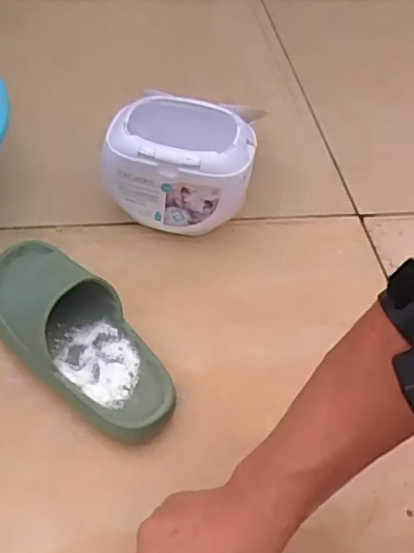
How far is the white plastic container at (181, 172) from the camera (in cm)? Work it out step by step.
Opposite edges: (100, 157), (255, 157)
True size ≈ 18.0 cm
Size in pixels = 255 - 100 = 155 px
Focal length ≈ 570 px
Distance = focal length × true size / size in pixels = 570 × 18.0 / 155 = 66.2 cm
